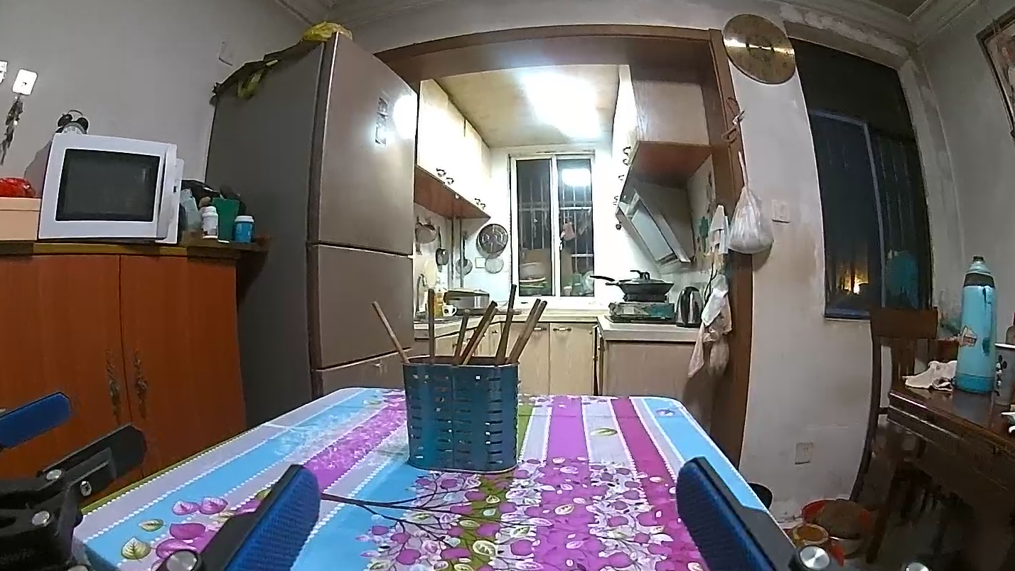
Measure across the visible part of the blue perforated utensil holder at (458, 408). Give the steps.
Physical size ~ 14.0 cm
Opposite edges: (407, 414), (516, 414)
Size in pixels = 516 - 407 = 109 px
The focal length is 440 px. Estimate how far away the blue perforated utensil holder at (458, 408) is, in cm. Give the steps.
Distance = focal length * physical size / size in pixels = 440 * 14.0 / 109 = 56.5 cm
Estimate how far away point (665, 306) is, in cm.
233.6
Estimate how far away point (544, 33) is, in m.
1.52
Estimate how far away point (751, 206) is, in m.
1.39
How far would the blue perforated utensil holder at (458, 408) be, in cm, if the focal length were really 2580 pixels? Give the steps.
Distance = focal length * physical size / size in pixels = 2580 * 14.0 / 109 = 331.4 cm
